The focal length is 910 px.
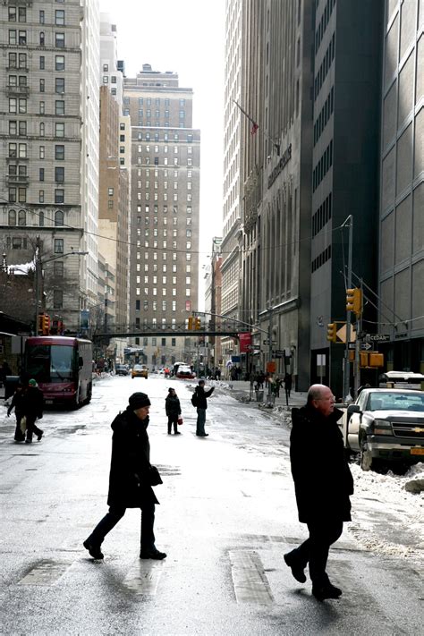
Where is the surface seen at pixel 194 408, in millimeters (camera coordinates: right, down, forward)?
(-894, 4631, 46875)

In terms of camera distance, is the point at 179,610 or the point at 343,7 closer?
the point at 179,610

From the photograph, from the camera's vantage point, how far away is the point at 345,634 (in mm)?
6797

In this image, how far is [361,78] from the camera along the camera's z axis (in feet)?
195

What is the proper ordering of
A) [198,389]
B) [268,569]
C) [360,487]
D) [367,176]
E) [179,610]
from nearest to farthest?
1. [179,610]
2. [268,569]
3. [360,487]
4. [198,389]
5. [367,176]

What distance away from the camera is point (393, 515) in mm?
12977

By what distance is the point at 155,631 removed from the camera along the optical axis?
663 cm

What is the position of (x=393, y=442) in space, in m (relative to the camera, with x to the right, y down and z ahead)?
(3.51, 2.41, 17.72)

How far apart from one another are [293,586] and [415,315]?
37.9 meters

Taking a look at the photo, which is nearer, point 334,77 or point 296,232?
point 334,77

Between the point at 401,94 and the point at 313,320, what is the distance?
2273 cm

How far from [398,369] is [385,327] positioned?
281 cm

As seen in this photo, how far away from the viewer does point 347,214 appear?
5922cm

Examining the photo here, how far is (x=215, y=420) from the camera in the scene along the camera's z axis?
124ft

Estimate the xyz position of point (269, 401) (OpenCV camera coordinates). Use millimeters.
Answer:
(3273, 4719, 51875)

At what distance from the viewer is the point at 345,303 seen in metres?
59.2

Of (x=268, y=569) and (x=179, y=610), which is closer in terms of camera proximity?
(x=179, y=610)

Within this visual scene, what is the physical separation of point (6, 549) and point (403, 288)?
133ft

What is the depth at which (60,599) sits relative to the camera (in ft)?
24.9

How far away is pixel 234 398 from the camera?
205 ft

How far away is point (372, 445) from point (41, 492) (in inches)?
261

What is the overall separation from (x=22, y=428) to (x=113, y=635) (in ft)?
61.5

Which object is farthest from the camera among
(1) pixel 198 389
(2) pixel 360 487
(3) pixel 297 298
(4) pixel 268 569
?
(3) pixel 297 298
